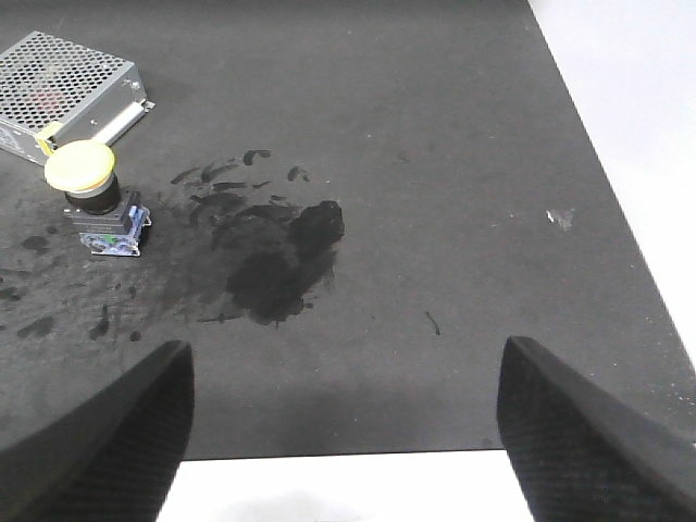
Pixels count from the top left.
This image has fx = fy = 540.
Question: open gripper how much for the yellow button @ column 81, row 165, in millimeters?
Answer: Approximately 39mm.

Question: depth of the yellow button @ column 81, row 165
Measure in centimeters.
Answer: Approximately 31.4cm.

